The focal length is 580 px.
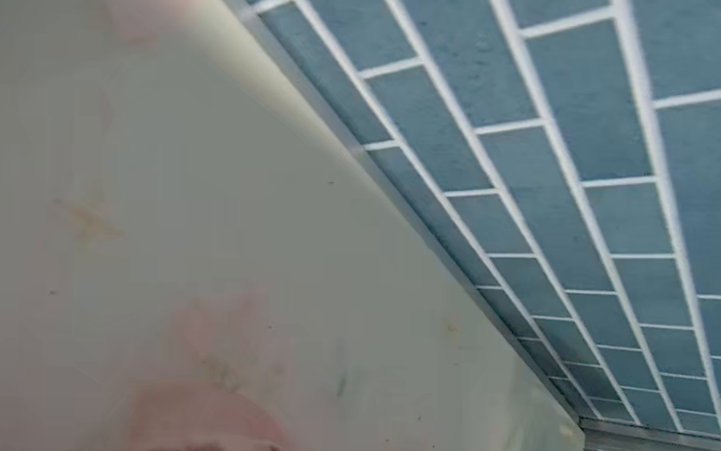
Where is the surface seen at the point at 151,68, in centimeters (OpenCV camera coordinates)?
(-8.6, -6.0, 23.0)

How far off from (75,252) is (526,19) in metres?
0.218

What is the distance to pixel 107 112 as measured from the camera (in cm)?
21.0

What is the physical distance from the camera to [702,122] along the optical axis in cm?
33.7

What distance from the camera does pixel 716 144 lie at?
1.142 ft

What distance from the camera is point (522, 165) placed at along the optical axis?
0.392 meters

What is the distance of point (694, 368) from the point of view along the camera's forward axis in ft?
2.036

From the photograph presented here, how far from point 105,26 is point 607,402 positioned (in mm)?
735

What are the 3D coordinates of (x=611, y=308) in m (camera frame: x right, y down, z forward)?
(0.190, 0.067, 0.541)

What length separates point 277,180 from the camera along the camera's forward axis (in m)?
0.299

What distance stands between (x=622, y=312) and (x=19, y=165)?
49.2 cm

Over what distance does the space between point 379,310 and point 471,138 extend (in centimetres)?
10.9

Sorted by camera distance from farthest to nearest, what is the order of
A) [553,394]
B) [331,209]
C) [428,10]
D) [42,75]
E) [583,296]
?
[553,394] > [583,296] > [331,209] > [428,10] > [42,75]

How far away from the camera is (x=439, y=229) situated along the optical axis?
1.567 feet

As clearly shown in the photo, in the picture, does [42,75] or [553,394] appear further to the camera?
[553,394]

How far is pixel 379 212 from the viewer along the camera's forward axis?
0.385m

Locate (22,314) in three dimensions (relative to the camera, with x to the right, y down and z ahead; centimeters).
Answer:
(-11.5, 2.8, 17.5)

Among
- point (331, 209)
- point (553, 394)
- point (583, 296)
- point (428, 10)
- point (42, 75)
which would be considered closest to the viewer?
point (42, 75)

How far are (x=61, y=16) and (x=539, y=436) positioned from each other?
622mm

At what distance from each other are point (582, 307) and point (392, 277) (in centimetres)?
21.8

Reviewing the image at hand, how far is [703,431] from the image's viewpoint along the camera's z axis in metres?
0.799

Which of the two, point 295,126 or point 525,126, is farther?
point 525,126
